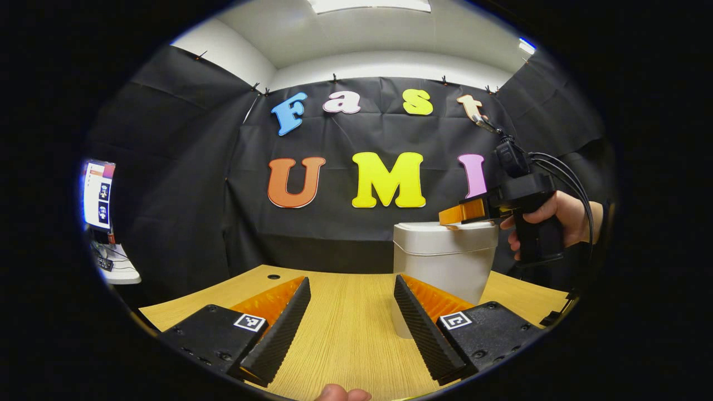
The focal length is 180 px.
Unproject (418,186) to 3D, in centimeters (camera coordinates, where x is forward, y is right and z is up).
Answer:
(77.8, 29.7, 9.1)

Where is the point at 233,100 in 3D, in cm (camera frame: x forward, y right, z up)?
(68.4, -70.8, 69.0)

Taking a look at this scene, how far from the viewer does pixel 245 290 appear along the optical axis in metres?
0.437

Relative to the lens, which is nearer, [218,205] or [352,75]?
[218,205]

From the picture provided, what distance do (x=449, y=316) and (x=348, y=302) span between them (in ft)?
1.562

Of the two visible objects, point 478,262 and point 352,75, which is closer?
point 478,262

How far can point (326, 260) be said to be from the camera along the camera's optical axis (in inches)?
28.87

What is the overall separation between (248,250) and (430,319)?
2.991ft

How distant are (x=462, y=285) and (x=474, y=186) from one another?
678 millimetres

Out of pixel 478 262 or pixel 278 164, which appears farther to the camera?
pixel 278 164

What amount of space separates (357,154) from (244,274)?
78.7 centimetres

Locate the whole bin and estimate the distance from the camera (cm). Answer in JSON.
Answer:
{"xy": [443, 267], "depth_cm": 25.3}

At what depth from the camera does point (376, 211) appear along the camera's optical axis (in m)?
0.765

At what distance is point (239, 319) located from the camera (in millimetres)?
59

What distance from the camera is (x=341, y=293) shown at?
0.516 meters

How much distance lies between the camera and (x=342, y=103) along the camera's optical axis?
0.864 meters

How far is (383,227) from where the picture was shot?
0.754m

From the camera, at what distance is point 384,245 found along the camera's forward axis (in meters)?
0.726

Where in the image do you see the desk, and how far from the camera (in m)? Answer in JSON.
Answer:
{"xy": [345, 334], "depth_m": 0.298}
